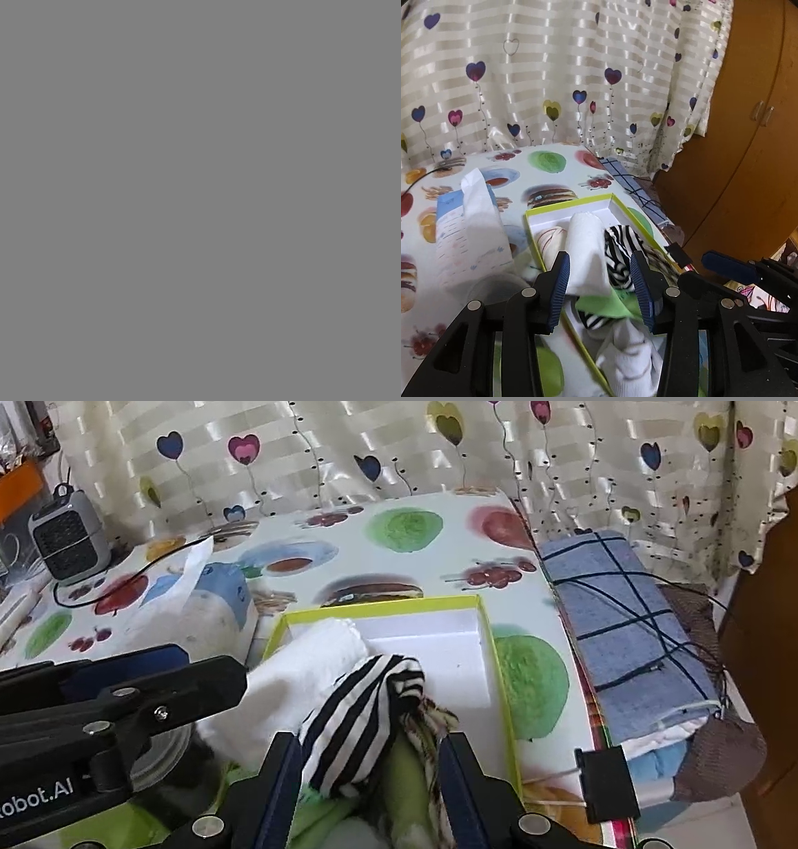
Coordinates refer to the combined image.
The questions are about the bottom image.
[request] To pick up the zebra-striped roll at x=363, y=721, how wide is it across?
[reply] 1.4 inches
